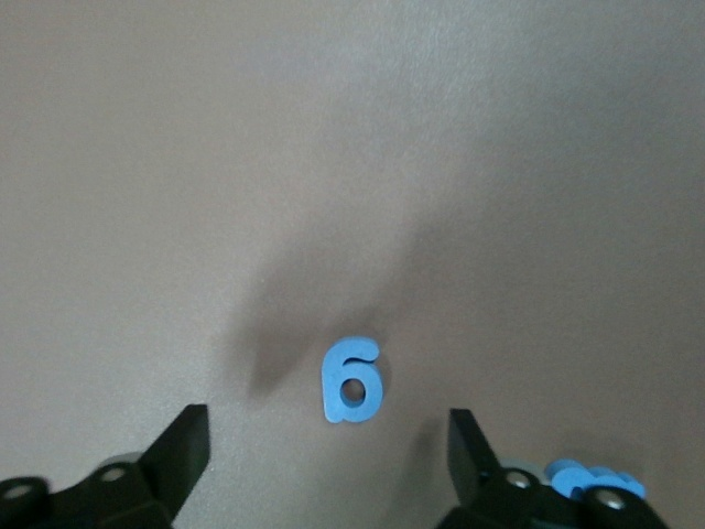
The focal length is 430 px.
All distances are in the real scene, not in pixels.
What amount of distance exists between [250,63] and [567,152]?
132 mm

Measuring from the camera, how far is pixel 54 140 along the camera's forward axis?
17.5 cm

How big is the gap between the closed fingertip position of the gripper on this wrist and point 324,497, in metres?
0.04

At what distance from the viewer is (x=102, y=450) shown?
0.18 metres

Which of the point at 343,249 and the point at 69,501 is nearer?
the point at 69,501

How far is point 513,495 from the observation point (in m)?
0.10

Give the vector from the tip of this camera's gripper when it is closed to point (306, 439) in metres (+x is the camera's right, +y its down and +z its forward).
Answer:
(-0.010, 0.008, 0.013)

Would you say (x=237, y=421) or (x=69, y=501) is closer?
(x=69, y=501)

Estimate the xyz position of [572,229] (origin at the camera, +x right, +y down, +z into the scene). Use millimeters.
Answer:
(86, -16, 170)

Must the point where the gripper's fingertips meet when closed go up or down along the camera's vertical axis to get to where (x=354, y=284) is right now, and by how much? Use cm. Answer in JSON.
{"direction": "up", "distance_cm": 5.6}

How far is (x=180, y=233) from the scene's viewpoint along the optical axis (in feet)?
0.57

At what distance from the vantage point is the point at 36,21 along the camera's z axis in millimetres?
173

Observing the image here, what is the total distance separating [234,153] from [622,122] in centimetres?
15.5

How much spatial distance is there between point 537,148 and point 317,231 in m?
0.09

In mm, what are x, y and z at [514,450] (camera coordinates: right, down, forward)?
(65, 74, 174)

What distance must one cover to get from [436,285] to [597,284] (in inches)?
2.54

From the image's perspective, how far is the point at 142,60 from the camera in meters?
0.17

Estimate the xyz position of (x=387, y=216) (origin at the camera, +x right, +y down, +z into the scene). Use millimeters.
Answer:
(13, -21, 172)

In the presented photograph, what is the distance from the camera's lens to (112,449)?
0.18m

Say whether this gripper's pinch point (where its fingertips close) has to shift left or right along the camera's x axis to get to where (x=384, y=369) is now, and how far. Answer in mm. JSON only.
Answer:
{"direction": "right", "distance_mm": 22}

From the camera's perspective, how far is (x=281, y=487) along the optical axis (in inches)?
7.02

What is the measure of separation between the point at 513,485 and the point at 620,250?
0.367ft

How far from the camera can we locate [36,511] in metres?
0.10

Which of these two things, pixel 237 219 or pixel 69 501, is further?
pixel 237 219
